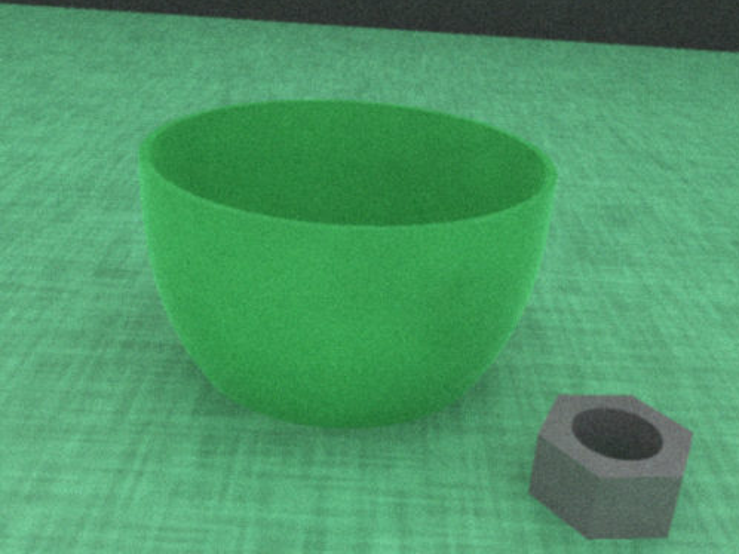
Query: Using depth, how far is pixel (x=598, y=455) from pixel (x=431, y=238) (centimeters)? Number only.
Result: 7.2
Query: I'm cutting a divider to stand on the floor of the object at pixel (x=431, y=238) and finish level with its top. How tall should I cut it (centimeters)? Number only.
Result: 6.8
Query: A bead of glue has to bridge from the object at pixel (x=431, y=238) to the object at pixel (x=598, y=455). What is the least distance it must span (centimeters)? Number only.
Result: 2.5
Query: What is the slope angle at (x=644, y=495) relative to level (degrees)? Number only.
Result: 90
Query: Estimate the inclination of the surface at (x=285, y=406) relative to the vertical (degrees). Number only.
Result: 28
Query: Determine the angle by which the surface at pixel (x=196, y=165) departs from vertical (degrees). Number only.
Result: 3
